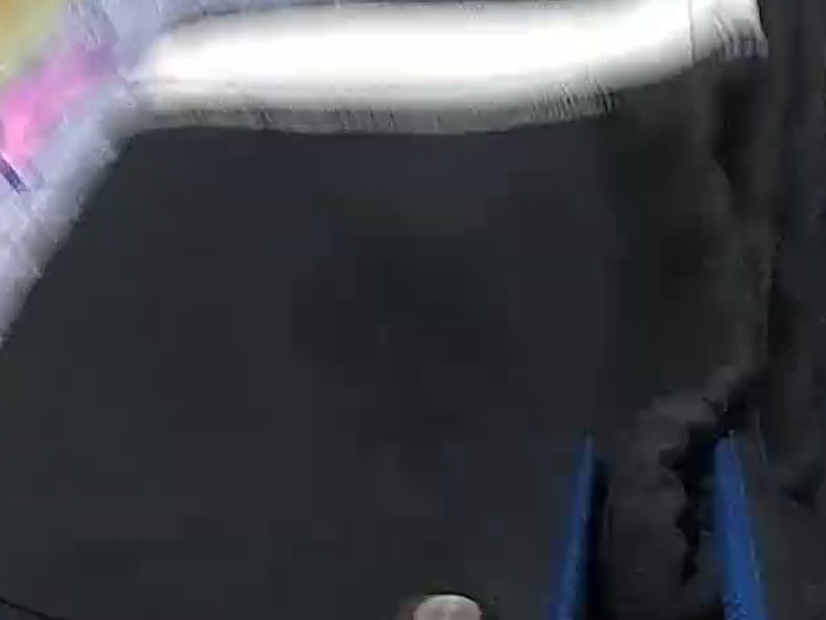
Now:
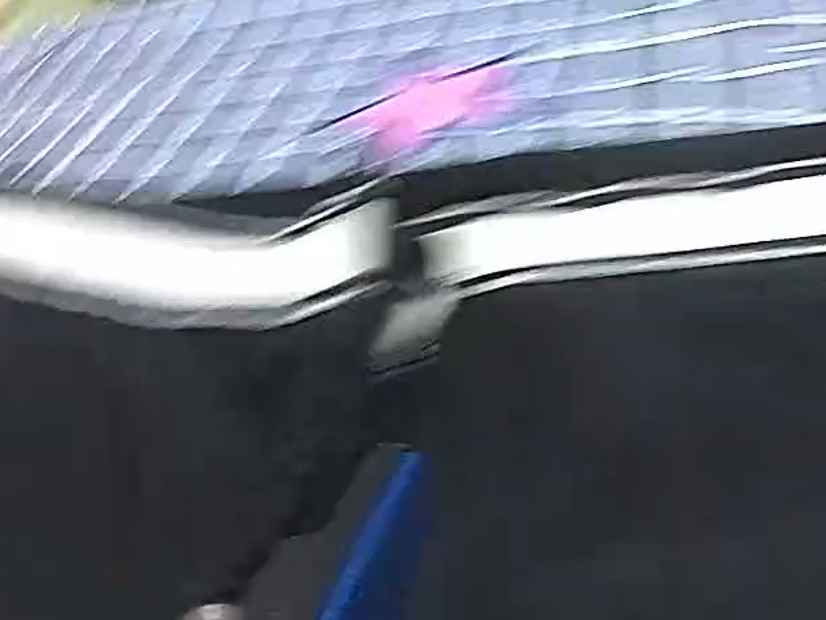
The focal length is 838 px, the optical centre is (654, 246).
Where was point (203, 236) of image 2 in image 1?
[504, 10]
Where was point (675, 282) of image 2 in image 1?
out of view
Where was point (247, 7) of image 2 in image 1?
out of view
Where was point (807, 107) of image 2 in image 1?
out of view
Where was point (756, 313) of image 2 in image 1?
out of view
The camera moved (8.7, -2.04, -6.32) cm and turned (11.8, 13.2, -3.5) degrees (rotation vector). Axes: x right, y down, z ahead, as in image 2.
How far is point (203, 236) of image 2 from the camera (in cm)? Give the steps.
Same point in image 1: (504, 10)
Lens distortion: too large to triangulate
Depth by eye ≈ 30.2 cm
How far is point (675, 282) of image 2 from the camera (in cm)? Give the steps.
Same point in image 1: out of view, so can't triangulate
Depth by eye ≈ 26.7 cm
